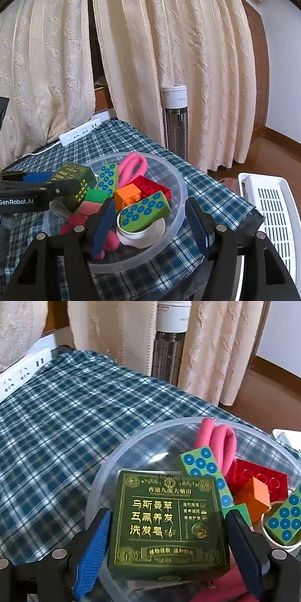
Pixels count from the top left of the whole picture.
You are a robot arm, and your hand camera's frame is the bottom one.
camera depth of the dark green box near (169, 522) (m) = 0.106
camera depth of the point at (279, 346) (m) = 1.816
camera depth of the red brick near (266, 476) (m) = 0.195
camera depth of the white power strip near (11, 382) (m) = 0.318
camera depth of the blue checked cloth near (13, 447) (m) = 0.238
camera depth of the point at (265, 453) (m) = 0.221
